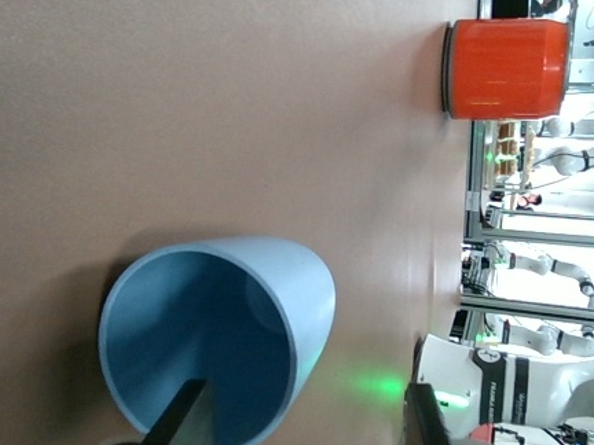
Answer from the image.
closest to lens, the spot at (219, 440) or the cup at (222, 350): the spot at (219, 440)
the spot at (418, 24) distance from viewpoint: 71 centimeters
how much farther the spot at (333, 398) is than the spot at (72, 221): 29 centimeters
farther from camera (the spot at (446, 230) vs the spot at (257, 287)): the spot at (446, 230)
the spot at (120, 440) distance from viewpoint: 22 centimeters
